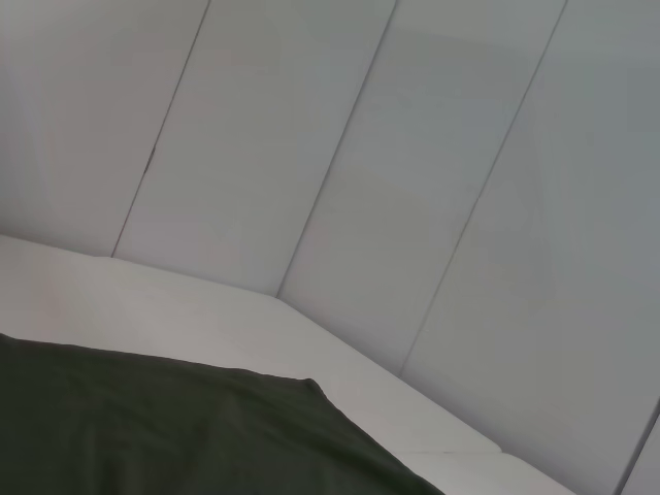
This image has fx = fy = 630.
(1) How far is the surface at 506,384 located from the surface at 330,261 in inches? Round it.
Solution: 17 inches
(2) How far is the surface at 238,125 located from the surface at 326,404 in inches? Round it.
Solution: 23 inches
(3) How far is the surface at 383,389 located from the surface at 407,33 in inches? Round it.
Solution: 28 inches
